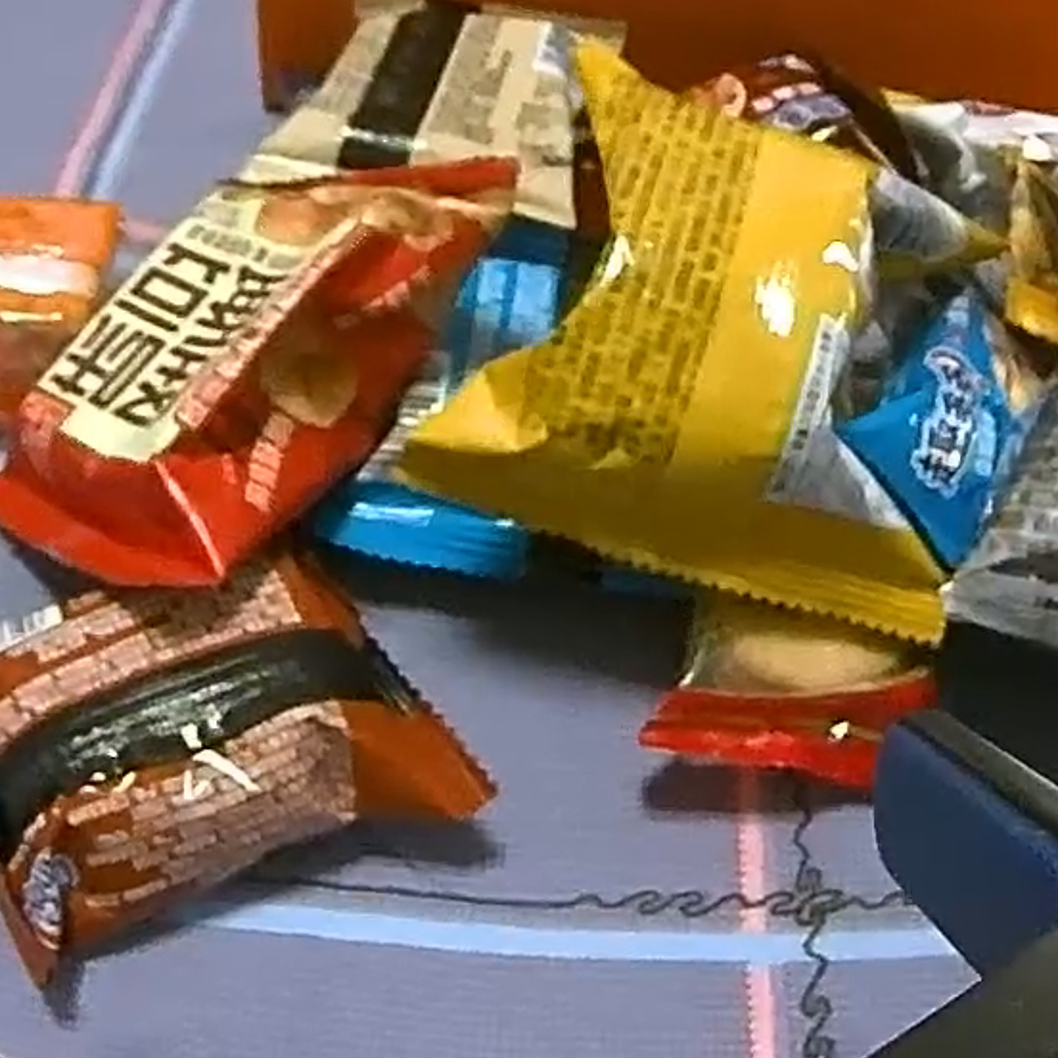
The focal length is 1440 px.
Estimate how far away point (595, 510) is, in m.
0.227
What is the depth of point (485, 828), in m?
0.233
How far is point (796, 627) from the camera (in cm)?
23.7
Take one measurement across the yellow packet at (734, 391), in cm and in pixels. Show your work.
Physical size ≈ 7.8 cm
Edges: (658, 574), (837, 149)
Size in pixels = √((837 - 658)² + (574 - 149)²) = 461 px
